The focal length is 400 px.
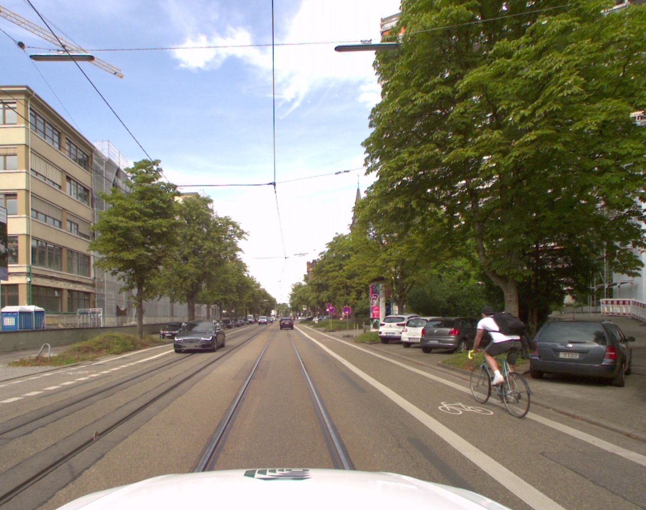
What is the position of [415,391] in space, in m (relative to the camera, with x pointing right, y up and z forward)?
(1.85, -2.75, 8.05)

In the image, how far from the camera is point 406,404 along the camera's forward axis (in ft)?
22.3

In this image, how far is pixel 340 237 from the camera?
151 ft

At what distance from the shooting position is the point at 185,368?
1126 centimetres

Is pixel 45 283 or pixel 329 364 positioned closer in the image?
pixel 329 364

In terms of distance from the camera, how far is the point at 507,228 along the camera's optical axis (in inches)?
539

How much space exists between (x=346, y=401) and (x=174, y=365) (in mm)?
7440

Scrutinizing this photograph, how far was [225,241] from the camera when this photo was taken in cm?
3927

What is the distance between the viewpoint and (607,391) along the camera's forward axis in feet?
27.9

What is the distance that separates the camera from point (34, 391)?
7641 millimetres

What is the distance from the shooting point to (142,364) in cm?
1284

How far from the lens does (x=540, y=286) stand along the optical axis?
1960 cm

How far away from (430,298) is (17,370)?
29.0 metres

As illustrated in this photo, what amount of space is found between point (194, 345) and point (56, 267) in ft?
106

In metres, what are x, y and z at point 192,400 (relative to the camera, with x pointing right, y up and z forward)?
(-2.41, -2.61, 6.74)

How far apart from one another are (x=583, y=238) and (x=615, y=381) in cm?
1104

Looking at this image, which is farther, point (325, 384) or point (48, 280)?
point (48, 280)

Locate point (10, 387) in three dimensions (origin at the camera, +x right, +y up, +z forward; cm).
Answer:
(-756, -309, 834)

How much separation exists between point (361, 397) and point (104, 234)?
843 inches

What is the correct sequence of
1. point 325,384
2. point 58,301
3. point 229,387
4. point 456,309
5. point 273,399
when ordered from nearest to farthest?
point 273,399, point 229,387, point 325,384, point 456,309, point 58,301

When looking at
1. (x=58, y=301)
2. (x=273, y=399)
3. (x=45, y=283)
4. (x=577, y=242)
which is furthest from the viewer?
(x=58, y=301)

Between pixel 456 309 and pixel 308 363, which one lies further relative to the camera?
pixel 456 309

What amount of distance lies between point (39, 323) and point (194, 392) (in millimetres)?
18766
